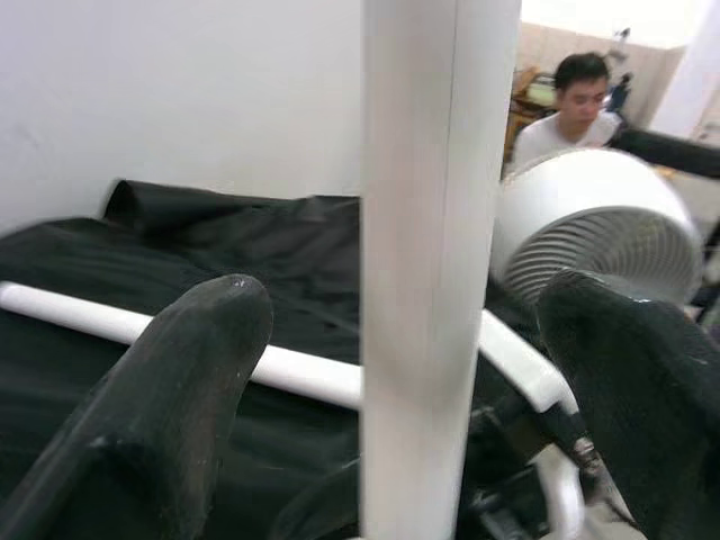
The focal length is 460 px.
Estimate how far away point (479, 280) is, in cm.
9.2
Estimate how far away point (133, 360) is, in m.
0.064
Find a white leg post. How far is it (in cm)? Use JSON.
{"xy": [439, 55], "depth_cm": 7.3}
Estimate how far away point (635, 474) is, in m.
0.071
